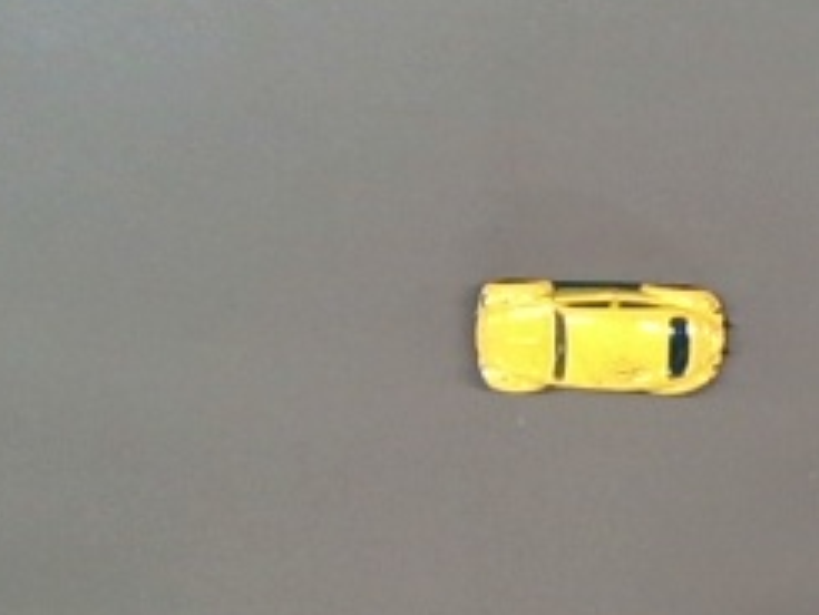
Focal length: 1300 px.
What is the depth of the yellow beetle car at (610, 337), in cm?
54.9
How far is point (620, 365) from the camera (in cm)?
53.9
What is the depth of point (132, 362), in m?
0.578
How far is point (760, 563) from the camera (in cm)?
59.6
